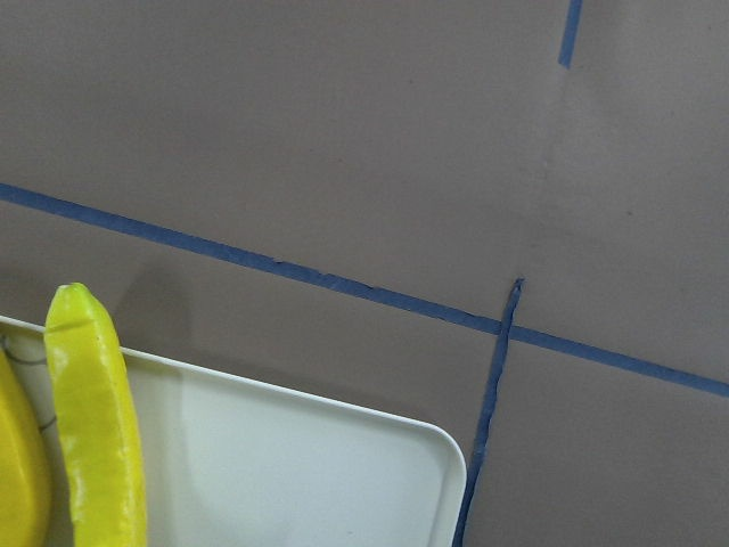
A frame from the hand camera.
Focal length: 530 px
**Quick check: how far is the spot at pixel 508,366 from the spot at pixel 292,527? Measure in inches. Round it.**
7in or so.

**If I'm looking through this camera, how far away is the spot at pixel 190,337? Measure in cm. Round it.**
33cm from the camera.

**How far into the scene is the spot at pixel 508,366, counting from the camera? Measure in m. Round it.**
Depth: 0.37m.

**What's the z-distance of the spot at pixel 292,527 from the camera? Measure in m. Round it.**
Close to 0.33m.

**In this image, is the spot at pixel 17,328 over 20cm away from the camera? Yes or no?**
Yes

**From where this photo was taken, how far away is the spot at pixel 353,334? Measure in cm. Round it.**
It's about 35cm away.

